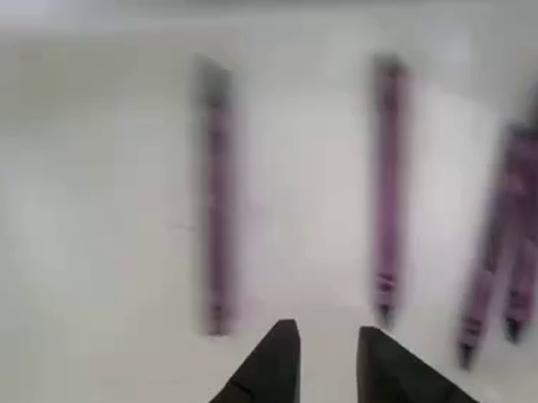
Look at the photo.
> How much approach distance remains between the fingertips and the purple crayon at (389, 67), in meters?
0.053
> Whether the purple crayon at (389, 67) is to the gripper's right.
yes
